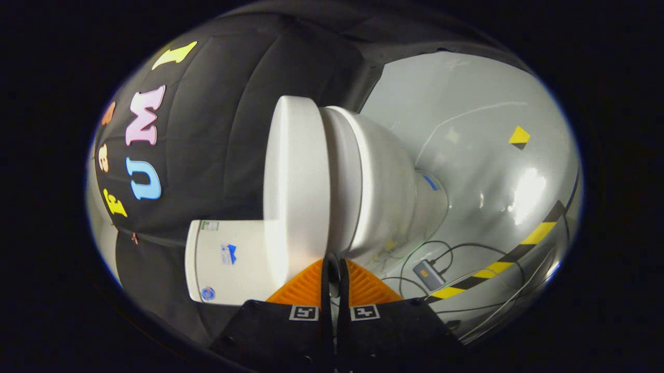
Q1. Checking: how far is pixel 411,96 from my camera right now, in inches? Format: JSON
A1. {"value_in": 19.3}

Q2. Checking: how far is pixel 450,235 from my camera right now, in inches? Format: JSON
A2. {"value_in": 14.1}

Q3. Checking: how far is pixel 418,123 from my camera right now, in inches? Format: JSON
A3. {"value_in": 18.8}

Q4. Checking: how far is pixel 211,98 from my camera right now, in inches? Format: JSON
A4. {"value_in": 17.7}

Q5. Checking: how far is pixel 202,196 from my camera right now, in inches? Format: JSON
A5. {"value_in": 29.2}

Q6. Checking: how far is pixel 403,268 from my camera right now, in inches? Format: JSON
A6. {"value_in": 18.1}

